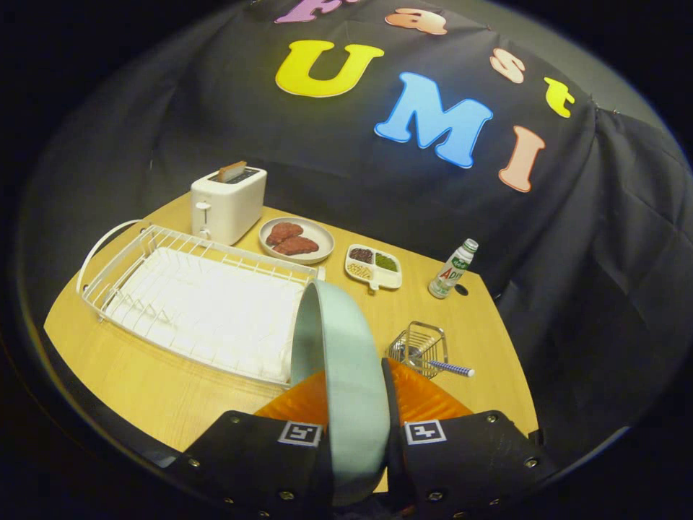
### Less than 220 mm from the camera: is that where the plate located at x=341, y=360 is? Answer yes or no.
Yes

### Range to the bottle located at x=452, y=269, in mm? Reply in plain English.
The bottle located at x=452, y=269 is at a depth of 560 mm.

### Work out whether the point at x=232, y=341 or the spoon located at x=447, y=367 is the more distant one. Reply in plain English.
Of the point at x=232, y=341 and the spoon located at x=447, y=367, the more remote from the camera is the point at x=232, y=341.

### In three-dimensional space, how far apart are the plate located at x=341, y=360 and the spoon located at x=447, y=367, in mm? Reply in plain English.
Measured point to point, the plate located at x=341, y=360 and the spoon located at x=447, y=367 are 266 mm apart.

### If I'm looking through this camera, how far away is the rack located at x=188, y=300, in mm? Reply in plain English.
Relative to the camera, the rack located at x=188, y=300 sits at a depth of 372 mm.

